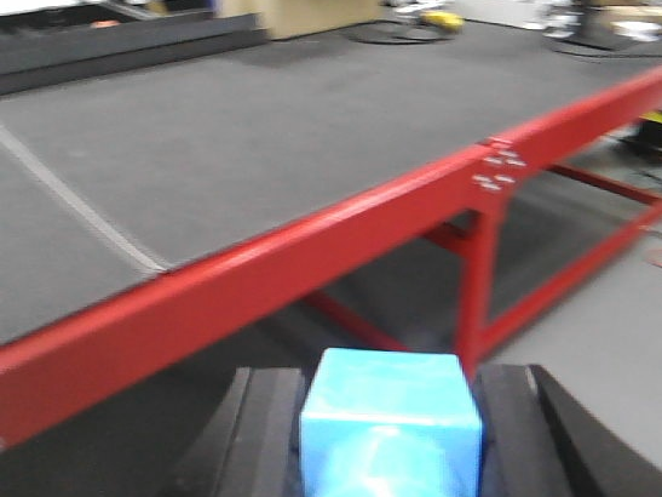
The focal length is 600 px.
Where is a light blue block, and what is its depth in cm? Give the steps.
Position in the image: (389, 443)
Edge pixels: (299, 453), (482, 453)
Apparent size = 482 - 299 = 183 px
Physical size: about 3.1 cm
Distance from the camera = focal length * physical size / apparent size = 600 * 3.1 / 183 = 10.2 cm
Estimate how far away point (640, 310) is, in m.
2.628
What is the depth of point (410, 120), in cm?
107.2
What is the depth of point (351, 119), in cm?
107.8
